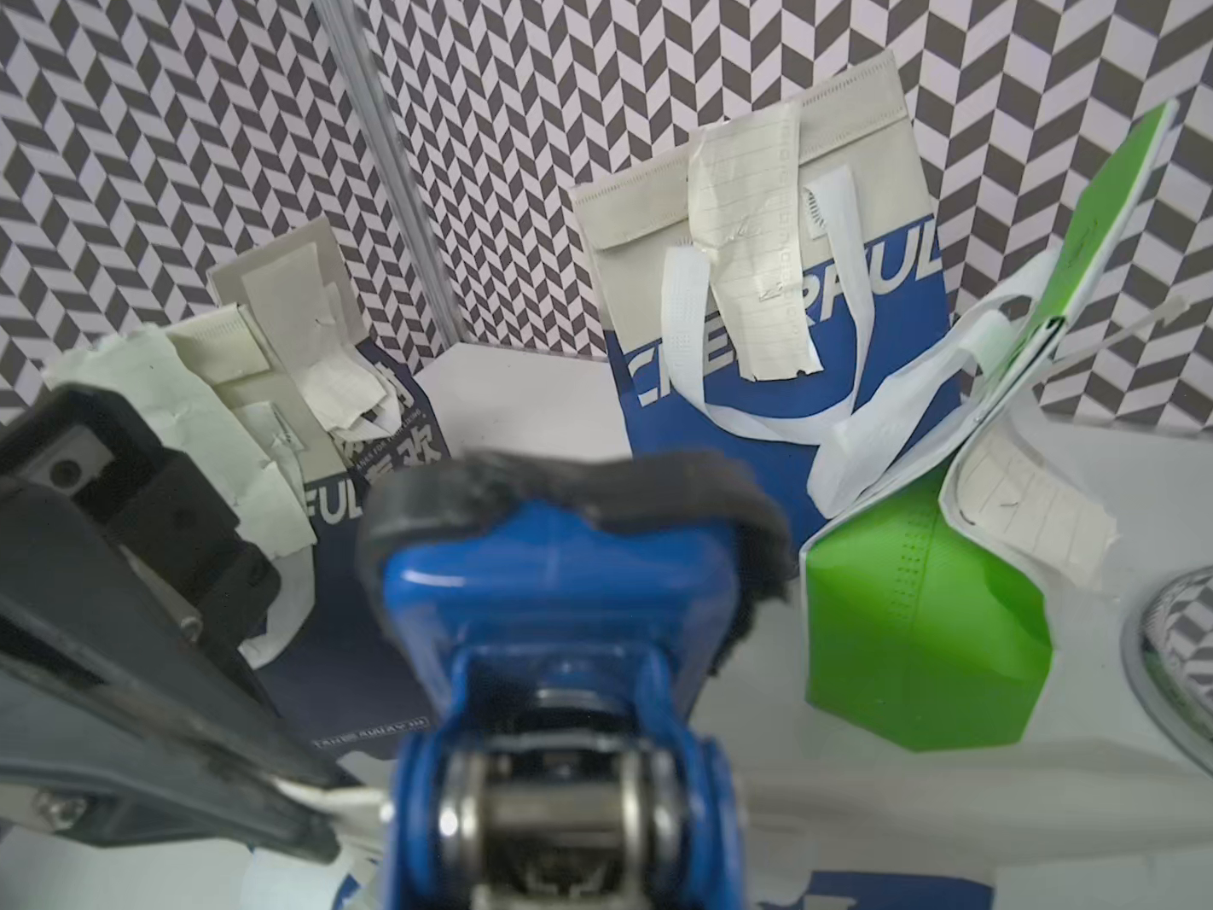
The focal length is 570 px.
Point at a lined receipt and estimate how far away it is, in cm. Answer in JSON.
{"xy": [745, 160], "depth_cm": 31.1}
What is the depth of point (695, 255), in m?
0.322
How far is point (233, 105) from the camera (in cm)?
60.3
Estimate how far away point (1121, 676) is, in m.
0.318
